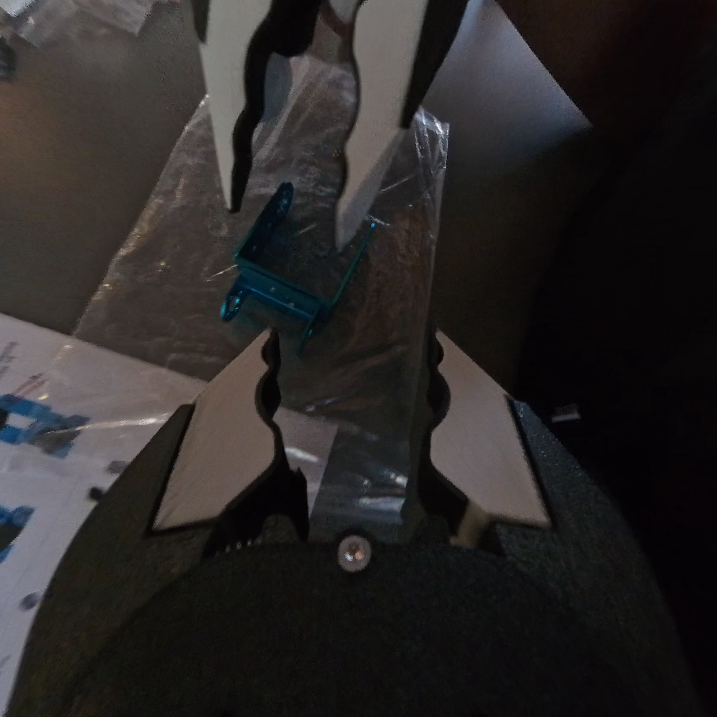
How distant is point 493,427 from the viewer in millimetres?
80

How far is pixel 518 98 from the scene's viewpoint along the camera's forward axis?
27.7cm

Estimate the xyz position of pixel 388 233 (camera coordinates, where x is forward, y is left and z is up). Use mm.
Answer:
(203, -20, 84)

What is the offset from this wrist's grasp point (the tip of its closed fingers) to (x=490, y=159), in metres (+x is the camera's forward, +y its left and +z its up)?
(0.092, -0.107, 0.148)

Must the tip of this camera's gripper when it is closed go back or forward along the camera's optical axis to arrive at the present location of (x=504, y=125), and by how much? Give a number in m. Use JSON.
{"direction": "forward", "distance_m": 0.109}

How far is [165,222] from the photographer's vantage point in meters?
0.173

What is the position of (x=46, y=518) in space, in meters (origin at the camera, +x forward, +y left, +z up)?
(0.125, 0.129, -0.066)

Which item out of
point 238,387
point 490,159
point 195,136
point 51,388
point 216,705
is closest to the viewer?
point 216,705

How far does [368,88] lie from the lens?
119 millimetres

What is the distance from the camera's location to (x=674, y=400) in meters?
0.123

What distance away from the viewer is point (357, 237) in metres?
0.196

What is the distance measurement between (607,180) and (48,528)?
358mm

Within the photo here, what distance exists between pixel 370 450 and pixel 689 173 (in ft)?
0.637

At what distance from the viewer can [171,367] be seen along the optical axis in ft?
0.497

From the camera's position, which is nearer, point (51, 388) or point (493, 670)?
point (493, 670)

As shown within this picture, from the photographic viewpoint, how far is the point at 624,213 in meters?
0.164

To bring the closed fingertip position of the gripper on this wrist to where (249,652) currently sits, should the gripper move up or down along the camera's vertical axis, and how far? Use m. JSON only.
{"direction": "down", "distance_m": 0.055}

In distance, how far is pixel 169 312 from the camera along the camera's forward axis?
15.9 cm

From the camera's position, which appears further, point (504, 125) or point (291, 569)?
point (504, 125)

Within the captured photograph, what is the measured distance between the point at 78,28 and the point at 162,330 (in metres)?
0.222

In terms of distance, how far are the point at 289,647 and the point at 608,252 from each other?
0.218m

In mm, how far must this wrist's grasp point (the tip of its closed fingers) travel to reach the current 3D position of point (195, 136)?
171

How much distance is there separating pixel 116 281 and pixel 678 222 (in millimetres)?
271

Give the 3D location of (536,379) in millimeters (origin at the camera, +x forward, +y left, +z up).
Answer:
(182, -108, -13)

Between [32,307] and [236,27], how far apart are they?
0.510 ft

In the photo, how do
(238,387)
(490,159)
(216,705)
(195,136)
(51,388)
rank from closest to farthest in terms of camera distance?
(216,705) < (238,387) < (51,388) < (195,136) < (490,159)
